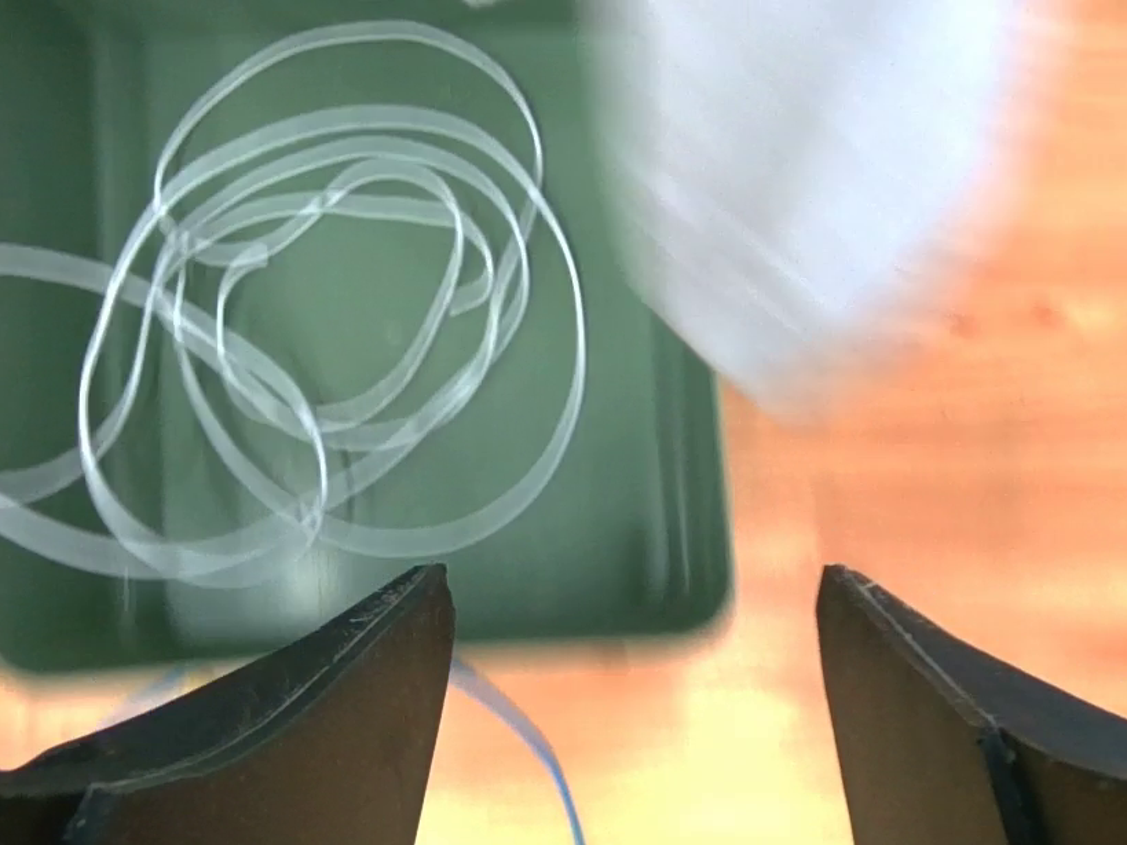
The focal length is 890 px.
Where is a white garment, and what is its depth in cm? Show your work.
Pixel: (802, 114)
Opposite edges: (622, 207), (991, 207)
Size in the image = 991 - 622 = 369 px
Physical size ≈ 12.4 cm
Depth = focal length × physical size / size in the image = 890 × 12.4 / 369 = 29.9 cm
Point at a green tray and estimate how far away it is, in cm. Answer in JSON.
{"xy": [87, 70], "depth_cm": 26.7}
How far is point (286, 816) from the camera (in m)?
0.082
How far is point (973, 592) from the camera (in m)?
0.287
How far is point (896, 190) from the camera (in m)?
0.294
